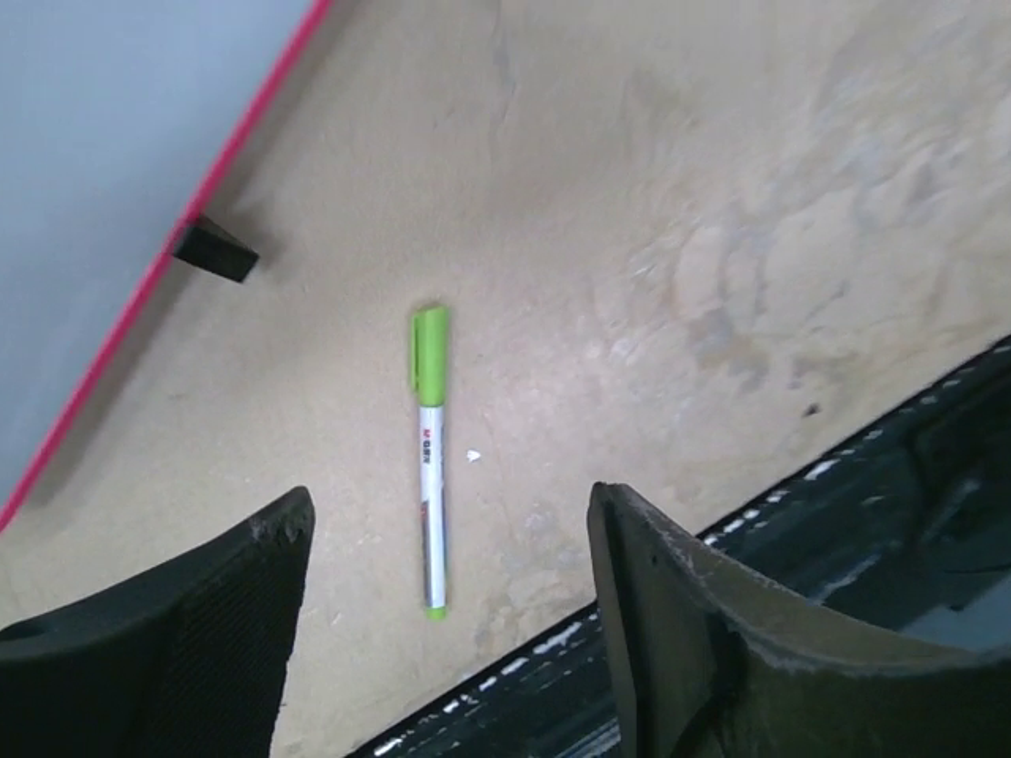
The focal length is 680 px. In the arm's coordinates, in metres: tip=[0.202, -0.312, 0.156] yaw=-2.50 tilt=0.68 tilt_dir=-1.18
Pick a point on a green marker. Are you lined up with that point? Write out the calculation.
Green marker: at (432, 316)
Where the gripper would land if lowered vertically: (413, 384)
Error right in the picture ≈ 0.008 m
Error up in the picture ≈ 0.029 m
Picture right, in the arm's axes = (cos(yaw), sin(yaw)) = (cos(-2.50), sin(-2.50)) = (-0.801, -0.598)
Picture up, in the arm's axes = (-sin(yaw), cos(yaw)) = (0.598, -0.801)
Move = error right × picture right + error up × picture up = 0.008 × (-0.801, -0.598) + 0.029 × (0.598, -0.801) = (0.011, -0.028) m
New position = tip + move = (0.202, -0.312) + (0.011, -0.028) = (0.213, -0.340) m
Distance to move = √(0.011² + (-0.028)²) = 0.030 m
Lined up (within 0.02 m)? 0.030 ≥ 0.02, so no
